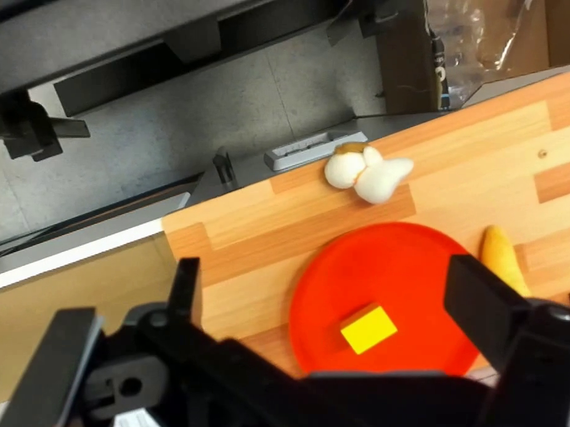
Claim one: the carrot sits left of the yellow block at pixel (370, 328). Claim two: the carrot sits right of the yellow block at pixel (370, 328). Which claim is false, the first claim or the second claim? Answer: the first claim
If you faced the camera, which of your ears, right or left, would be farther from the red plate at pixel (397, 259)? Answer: right
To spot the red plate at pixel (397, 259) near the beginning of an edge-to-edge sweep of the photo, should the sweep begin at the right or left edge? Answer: right
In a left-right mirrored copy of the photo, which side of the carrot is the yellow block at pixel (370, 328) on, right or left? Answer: right
